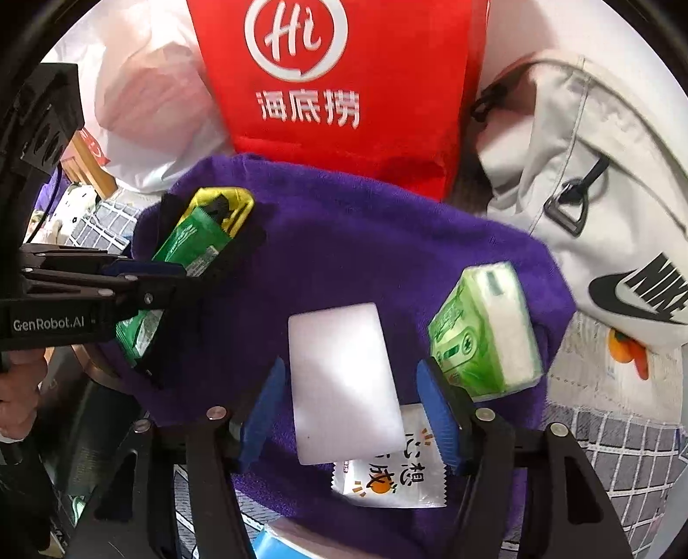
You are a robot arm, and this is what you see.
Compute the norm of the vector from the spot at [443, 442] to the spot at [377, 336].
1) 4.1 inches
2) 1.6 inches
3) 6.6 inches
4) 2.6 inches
4) 2.6 inches
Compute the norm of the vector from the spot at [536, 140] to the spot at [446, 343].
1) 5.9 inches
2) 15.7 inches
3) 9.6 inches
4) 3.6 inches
1) 5.9 inches
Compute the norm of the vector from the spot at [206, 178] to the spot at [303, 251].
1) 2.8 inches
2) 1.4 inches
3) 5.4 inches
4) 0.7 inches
3) 5.4 inches
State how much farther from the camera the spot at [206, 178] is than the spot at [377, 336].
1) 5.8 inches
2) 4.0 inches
2) 4.0 inches
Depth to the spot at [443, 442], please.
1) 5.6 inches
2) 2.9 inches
2) 2.9 inches
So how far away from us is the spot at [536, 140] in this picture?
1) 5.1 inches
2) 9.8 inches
1) 5.1 inches
